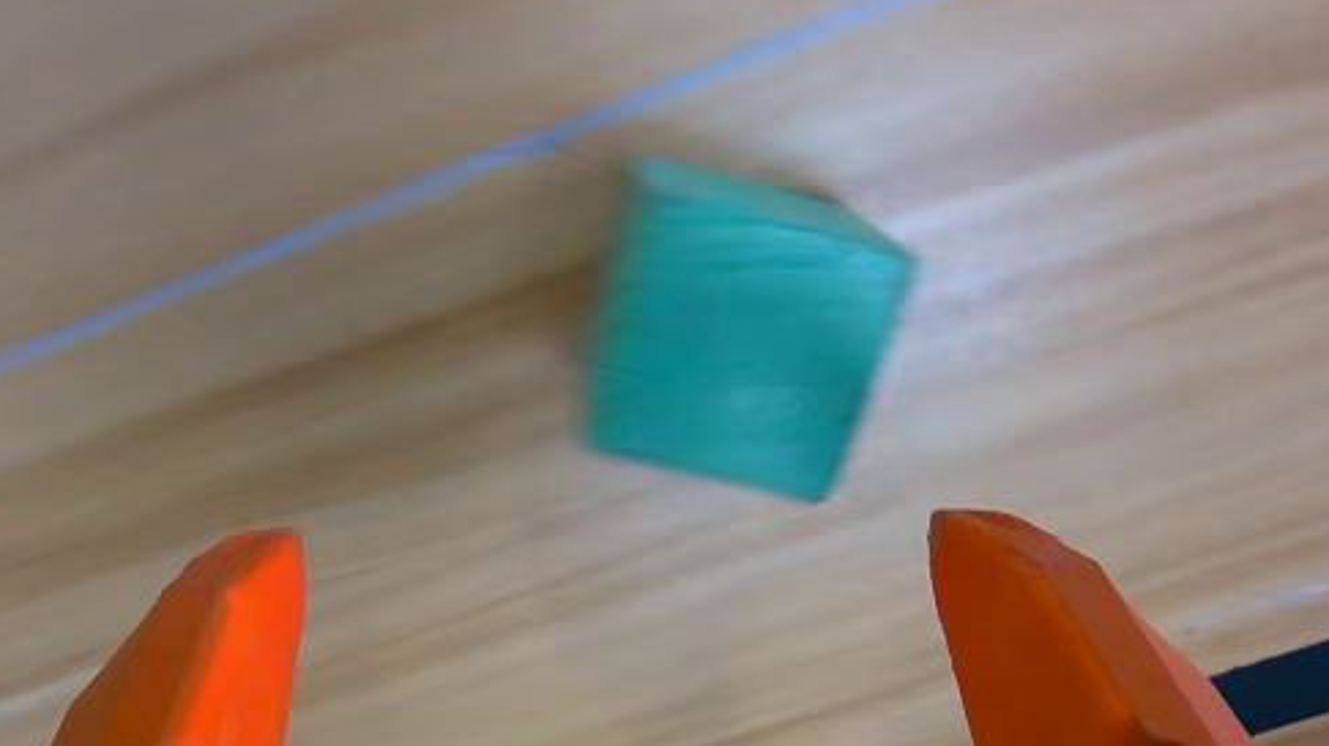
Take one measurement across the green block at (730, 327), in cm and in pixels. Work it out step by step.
Physical size ≈ 4.5 cm
Edges: (598, 296), (880, 364)
Size in pixels = √((880 - 598)² + (364 - 296)²) = 290 px
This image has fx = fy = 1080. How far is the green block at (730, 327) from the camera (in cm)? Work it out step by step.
Distance = focal length × physical size / size in pixels = 1080 × 4.5 / 290 = 16.8 cm
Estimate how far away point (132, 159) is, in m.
0.194
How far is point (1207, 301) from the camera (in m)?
0.206
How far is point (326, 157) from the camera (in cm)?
19.4
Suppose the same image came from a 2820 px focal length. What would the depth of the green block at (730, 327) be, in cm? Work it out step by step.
Distance = focal length × physical size / size in pixels = 2820 × 4.5 / 290 = 43.8 cm
